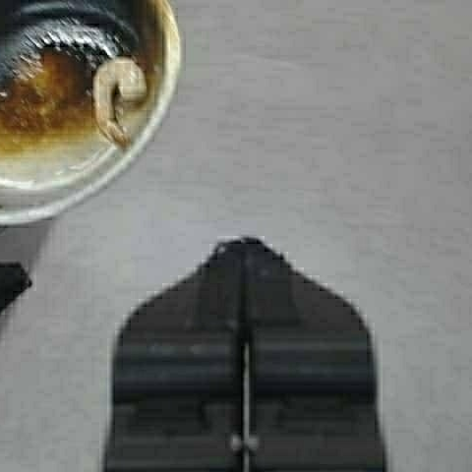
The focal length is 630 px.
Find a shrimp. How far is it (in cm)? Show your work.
Location: (119, 74)
Endpoints: (103, 134), (130, 58)
Apparent size = √((130 - 103)² + (134 - 58)²) = 81 px
Actual size ≈ 4.6 cm
Distance = focal length × actual size / apparent size = 630 × 4.6 / 81 = 35.8 cm
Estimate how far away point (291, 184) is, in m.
0.532
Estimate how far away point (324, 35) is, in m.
0.581
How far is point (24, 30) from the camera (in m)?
0.378
